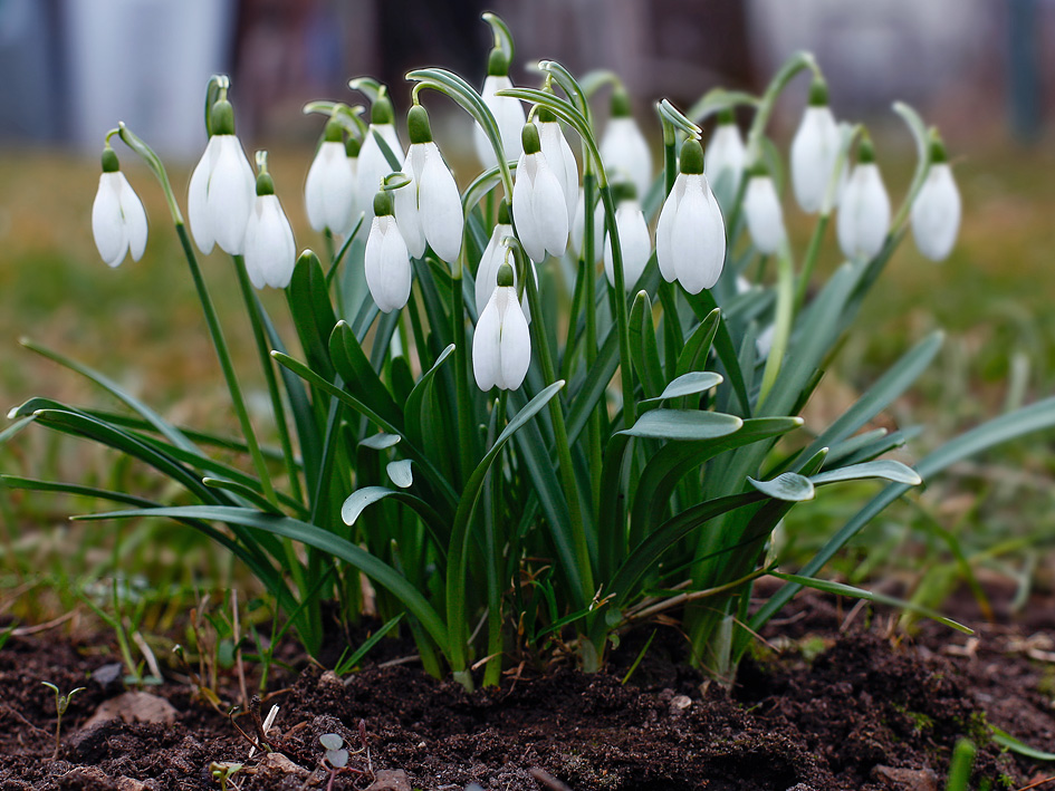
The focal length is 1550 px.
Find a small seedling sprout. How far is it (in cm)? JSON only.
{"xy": [60, 712], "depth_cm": 35.1}
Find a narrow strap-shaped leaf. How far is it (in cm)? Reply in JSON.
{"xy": [307, 539], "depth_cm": 34.3}
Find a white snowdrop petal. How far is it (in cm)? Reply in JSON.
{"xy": [440, 206], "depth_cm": 31.4}
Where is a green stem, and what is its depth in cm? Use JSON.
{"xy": [562, 444], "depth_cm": 33.0}
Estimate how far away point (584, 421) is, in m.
0.343
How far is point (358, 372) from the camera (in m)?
0.341
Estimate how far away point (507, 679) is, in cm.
36.3
